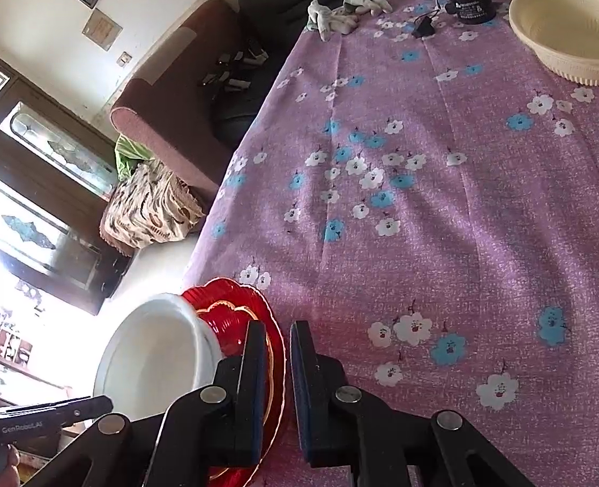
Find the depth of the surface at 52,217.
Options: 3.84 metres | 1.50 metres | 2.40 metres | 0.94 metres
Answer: 2.40 metres
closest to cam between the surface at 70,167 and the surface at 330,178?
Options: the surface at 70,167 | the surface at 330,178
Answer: the surface at 330,178
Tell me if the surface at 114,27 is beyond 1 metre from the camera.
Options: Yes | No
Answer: Yes
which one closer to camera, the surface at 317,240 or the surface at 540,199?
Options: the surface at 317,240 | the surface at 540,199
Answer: the surface at 540,199
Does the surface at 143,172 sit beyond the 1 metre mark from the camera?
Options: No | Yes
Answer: Yes
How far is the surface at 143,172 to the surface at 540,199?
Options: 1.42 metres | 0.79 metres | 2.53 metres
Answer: 2.53 metres
